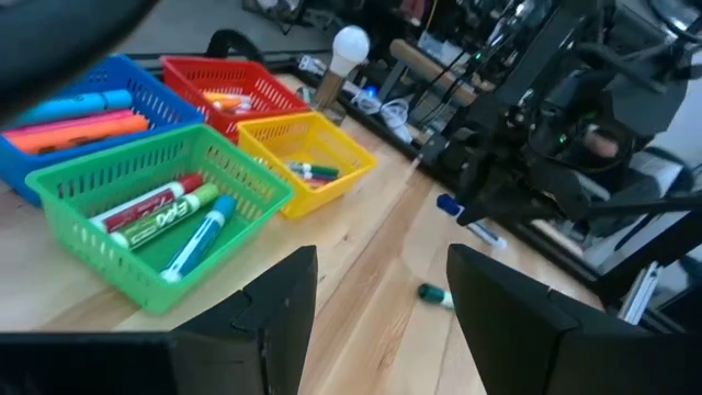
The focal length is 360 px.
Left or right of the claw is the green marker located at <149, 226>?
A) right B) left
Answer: B
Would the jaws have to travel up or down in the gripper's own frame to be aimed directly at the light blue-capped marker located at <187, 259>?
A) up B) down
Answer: B
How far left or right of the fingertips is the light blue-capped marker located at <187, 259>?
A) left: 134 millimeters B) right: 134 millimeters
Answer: A
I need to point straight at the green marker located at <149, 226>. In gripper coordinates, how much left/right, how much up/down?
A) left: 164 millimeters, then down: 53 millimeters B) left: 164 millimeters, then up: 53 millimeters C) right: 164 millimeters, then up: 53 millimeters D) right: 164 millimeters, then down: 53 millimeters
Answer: A
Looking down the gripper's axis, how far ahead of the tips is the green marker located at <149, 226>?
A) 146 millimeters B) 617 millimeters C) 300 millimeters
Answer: A
